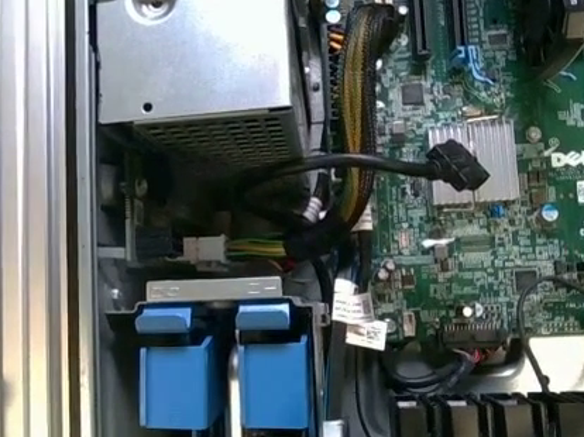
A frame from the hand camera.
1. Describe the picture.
It shows the inside of an open computer case, with a metal box at the top left, two blue plastic parts below it, bundled cables in the middle and a circuit board on the right.
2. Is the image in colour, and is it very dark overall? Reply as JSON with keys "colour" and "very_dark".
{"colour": true, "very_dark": false}
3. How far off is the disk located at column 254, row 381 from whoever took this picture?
17.1 centimetres
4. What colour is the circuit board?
Green
